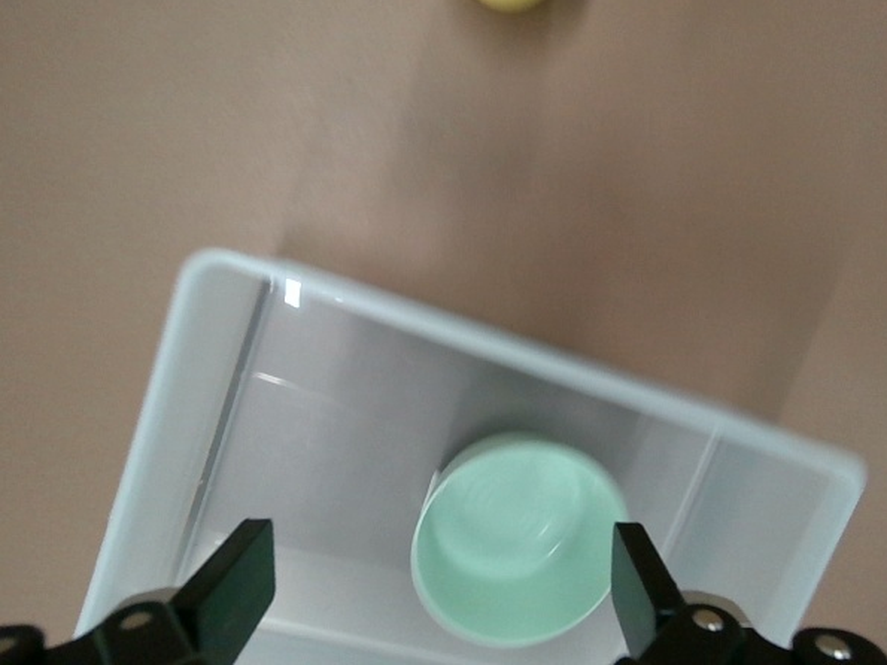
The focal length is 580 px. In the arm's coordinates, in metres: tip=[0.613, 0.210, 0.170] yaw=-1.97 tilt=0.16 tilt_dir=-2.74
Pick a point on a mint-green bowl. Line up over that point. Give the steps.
Mint-green bowl: at (522, 539)
Spot straight below the gripper: (428, 366)
Gap right in the image ≈ 0.052 m
Gap up in the image ≈ -0.107 m
Image right, in the arm's axes = (cos(yaw), sin(yaw)) = (cos(-1.97), sin(-1.97)) = (-0.389, -0.921)
Image up, in the arm's axes = (-sin(yaw), cos(yaw)) = (0.921, -0.389)
Move = gap right × image right + gap up × image up = 0.052 × (-0.389, -0.921) + (-0.107) × (0.921, -0.389) = (-0.119, -0.006) m
New position = tip + move = (0.613, 0.210) + (-0.119, -0.006) = (0.494, 0.204) m
Length of the move = √((-0.119)² + (-0.006)²) = 0.119 m
Lined up before moving (within 0.02 m)? 0.119 ≥ 0.02, so no
